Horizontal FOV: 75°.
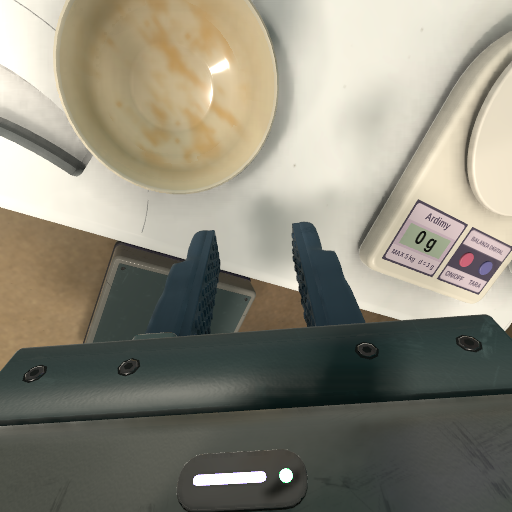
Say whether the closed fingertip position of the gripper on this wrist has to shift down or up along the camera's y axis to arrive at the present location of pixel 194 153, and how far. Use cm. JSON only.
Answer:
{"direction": "up", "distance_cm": 6.2}

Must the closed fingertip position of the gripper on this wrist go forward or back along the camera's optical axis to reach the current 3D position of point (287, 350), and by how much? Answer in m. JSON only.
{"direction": "back", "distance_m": 0.092}

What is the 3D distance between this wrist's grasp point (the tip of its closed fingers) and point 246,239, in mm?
111

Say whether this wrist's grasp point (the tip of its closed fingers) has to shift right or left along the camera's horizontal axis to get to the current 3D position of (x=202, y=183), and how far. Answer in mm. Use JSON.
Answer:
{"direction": "left", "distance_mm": 33}

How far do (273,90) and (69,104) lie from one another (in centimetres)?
10.9

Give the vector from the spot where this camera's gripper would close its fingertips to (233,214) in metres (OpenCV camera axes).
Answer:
(-0.017, -0.027, 0.098)

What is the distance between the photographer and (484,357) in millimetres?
65

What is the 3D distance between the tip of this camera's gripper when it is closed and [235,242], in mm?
111

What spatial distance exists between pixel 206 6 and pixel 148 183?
0.102 metres

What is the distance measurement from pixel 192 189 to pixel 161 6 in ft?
0.324

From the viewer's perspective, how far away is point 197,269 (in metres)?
0.129

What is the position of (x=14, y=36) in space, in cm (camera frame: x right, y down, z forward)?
(-13.2, -12.0, 18.3)

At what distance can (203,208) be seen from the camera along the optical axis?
9.98 inches

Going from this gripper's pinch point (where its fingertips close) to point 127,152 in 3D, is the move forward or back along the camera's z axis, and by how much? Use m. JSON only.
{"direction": "forward", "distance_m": 0.038}

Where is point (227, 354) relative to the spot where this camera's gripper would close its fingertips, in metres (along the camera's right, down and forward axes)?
(-0.006, 0.027, -0.092)

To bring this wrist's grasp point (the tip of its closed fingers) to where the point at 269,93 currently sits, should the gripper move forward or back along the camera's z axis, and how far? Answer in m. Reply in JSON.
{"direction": "forward", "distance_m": 0.032}

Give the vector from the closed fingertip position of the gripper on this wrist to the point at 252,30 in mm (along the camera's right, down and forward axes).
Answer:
(-1, -117, 18)

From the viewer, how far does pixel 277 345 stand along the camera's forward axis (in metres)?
0.073

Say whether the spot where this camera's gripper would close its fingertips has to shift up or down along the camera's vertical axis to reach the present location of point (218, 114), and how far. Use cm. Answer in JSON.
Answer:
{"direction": "up", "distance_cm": 8.7}

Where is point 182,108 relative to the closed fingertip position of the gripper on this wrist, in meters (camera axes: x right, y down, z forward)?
(-0.047, -0.089, 0.052)
